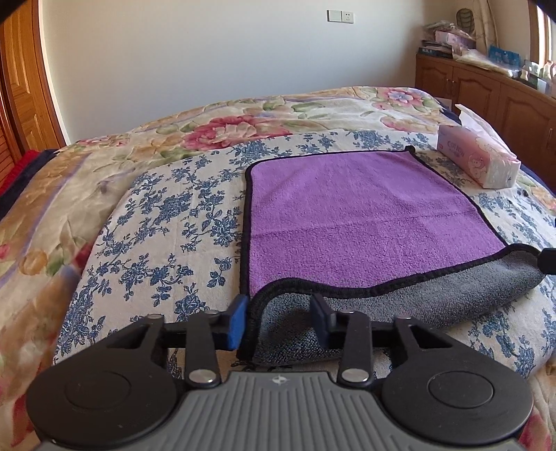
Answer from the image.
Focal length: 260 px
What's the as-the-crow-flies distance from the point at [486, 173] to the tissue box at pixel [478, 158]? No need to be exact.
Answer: Around 3 centimeters.
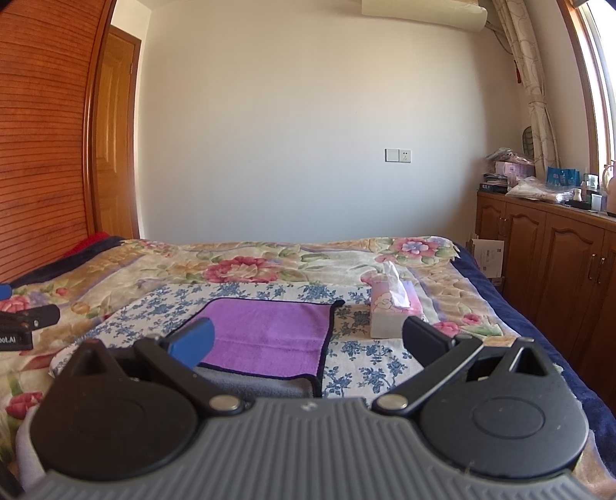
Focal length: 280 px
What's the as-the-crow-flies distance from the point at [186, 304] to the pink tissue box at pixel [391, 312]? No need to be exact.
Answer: Around 47 centimeters.
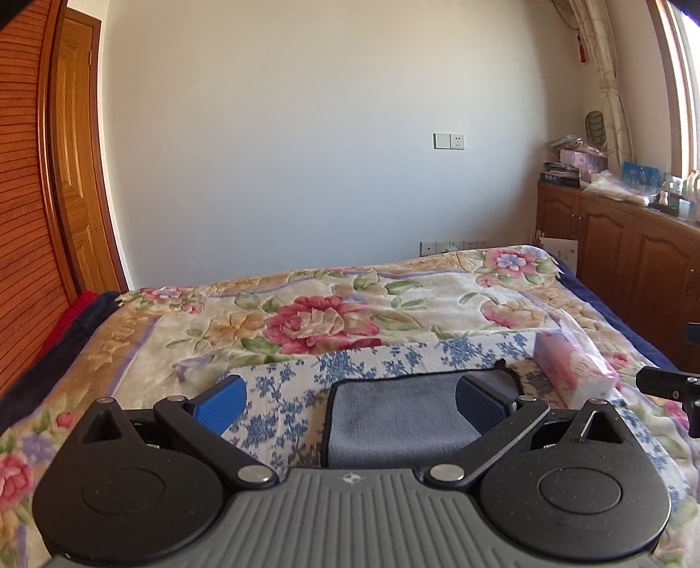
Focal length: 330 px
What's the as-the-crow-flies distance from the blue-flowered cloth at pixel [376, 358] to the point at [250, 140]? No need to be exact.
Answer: Around 141 centimeters.
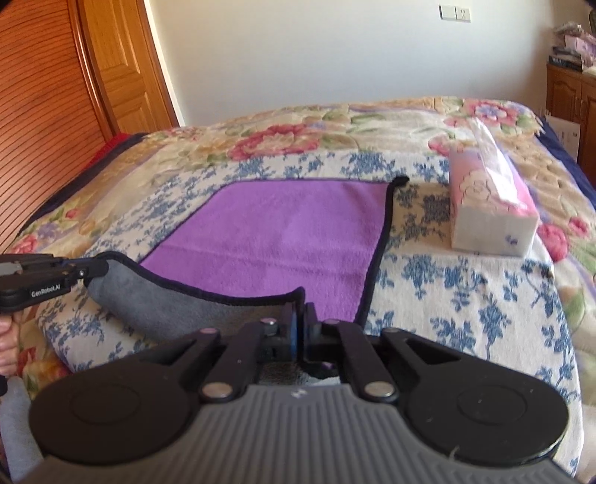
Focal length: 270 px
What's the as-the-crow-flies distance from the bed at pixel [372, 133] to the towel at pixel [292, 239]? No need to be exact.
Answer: Around 44 centimeters.
